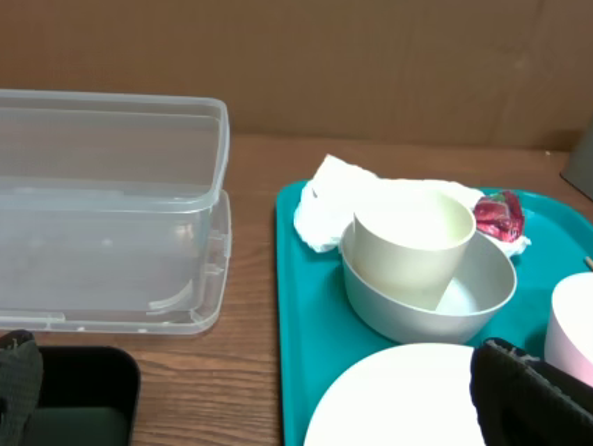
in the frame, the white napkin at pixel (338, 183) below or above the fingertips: above
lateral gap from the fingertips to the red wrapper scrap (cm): right by 21.3
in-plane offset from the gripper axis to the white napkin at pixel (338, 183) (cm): right by 7.8, down by 11.4
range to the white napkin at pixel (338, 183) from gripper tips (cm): 36.5
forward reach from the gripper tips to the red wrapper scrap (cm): 28.6
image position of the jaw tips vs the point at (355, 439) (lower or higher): higher
